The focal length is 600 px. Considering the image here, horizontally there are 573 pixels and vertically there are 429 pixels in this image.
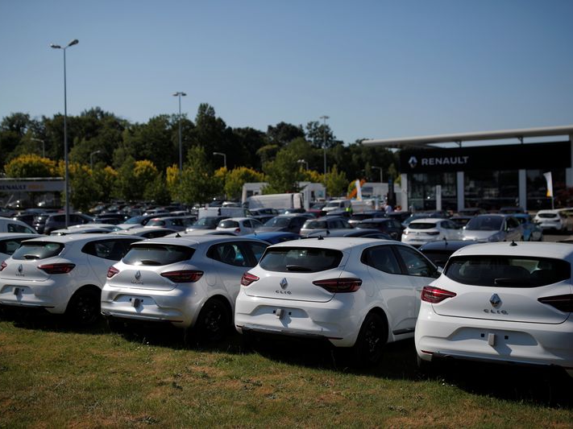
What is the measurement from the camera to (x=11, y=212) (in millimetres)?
44147

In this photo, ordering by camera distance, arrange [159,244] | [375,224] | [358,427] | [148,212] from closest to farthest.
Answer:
[358,427], [159,244], [375,224], [148,212]

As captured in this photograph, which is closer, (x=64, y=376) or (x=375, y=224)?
(x=64, y=376)

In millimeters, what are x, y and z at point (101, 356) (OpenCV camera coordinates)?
(-2534, 1959, 8260)

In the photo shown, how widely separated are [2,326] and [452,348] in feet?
25.9

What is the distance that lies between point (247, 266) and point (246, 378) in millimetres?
2592

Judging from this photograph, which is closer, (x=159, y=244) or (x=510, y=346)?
(x=510, y=346)

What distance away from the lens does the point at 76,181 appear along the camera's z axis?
146ft

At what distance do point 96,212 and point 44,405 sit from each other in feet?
176

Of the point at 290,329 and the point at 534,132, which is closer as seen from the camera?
the point at 290,329

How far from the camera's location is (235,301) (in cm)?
868

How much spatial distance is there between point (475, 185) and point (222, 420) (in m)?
49.3

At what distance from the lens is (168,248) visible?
29.1ft

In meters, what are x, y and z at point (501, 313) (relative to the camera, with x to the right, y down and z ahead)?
(2.15, 0.99, 6.02)

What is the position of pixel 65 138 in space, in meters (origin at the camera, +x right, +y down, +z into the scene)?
(-13.18, -4.57, 35.91)

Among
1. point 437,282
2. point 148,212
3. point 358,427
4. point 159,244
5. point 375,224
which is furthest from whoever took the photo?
point 148,212

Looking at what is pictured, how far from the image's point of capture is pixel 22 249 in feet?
33.7

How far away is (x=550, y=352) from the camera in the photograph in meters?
5.75

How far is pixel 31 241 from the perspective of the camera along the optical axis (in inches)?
405

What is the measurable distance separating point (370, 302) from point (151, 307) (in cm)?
310

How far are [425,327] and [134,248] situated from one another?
4.73 meters

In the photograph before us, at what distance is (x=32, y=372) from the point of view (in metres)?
7.52

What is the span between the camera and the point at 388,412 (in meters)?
5.95
